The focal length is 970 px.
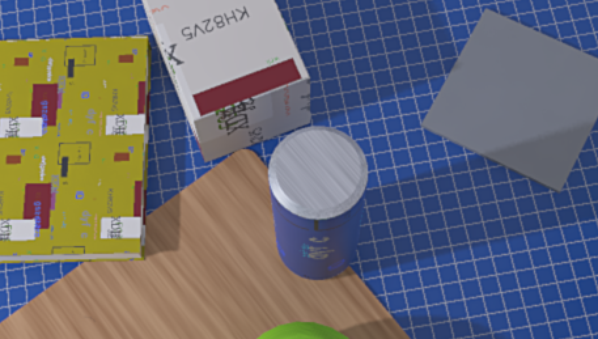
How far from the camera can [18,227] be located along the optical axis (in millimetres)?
626

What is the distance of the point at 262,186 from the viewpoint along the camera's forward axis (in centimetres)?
65.3

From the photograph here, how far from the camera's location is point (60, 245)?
2.037ft

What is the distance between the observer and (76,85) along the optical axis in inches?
26.07

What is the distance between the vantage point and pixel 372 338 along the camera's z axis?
61.5 cm

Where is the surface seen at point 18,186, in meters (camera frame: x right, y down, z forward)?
(-0.185, 0.011, 0.636)

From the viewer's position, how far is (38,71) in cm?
66.7

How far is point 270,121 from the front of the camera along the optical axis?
642 millimetres

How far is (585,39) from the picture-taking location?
0.692 meters

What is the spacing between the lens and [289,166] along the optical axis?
0.514 m
